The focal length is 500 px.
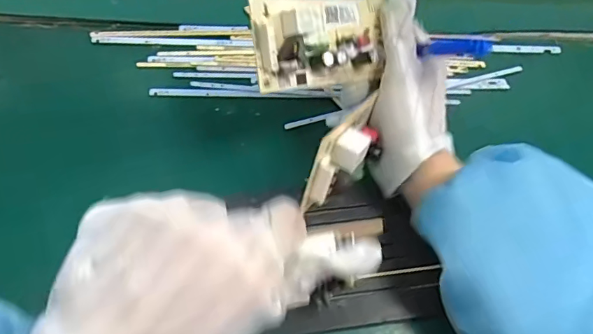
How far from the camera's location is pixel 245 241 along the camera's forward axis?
203mm

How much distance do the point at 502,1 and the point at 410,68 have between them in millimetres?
387

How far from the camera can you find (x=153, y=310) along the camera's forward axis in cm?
18.9

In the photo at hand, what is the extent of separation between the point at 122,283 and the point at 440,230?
0.589 ft

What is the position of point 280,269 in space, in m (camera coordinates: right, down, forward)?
(-0.007, 0.042, 0.207)

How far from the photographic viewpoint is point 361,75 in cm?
33.2

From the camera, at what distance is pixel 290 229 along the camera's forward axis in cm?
22.0

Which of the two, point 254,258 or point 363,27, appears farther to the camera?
point 363,27

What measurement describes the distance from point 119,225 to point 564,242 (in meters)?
0.231

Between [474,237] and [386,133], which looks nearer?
[474,237]

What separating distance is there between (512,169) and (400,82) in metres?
0.087

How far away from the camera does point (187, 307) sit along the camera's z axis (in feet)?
0.634

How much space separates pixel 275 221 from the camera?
0.704ft

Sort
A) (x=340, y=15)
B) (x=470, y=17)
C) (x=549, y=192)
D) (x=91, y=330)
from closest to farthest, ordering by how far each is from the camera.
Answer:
(x=91, y=330), (x=549, y=192), (x=340, y=15), (x=470, y=17)

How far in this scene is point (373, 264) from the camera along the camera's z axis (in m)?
0.216

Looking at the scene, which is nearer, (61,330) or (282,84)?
(61,330)

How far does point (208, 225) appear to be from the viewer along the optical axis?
202mm

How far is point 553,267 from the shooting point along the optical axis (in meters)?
0.272

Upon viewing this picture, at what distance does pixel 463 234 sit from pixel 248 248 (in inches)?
5.57

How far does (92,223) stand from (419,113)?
19.9cm

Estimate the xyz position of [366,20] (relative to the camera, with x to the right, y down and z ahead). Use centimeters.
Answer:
(4.7, -9.9, 33.1)

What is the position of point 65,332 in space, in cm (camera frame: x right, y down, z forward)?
(-8.5, 6.1, 18.8)

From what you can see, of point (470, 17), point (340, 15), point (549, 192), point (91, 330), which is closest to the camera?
point (91, 330)
